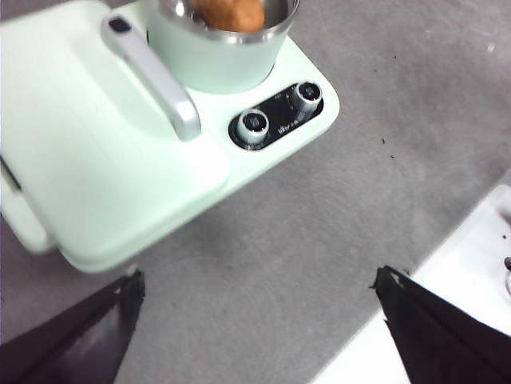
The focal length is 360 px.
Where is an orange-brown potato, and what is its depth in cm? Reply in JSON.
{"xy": [227, 15], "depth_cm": 36.5}
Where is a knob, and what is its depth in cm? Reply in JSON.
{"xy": [252, 127], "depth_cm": 38.7}
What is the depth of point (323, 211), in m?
0.45
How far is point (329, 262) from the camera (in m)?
0.43
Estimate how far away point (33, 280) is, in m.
0.35
